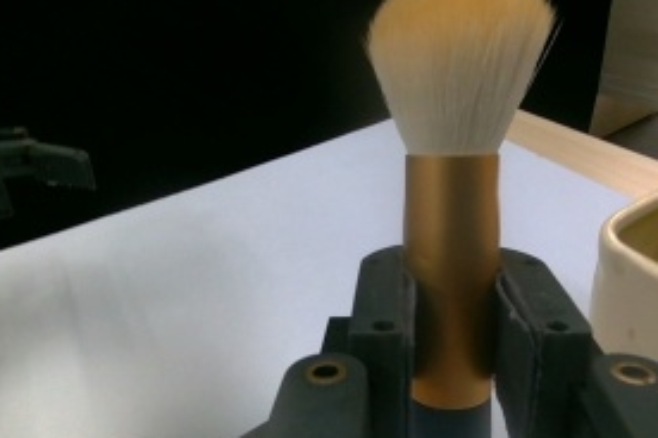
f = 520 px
width of the gold ferrule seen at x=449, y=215 less than 0.03 meters? Return a boolean. true
Does the gold ferrule need moving right or left to be centred horizontally in the frame? left
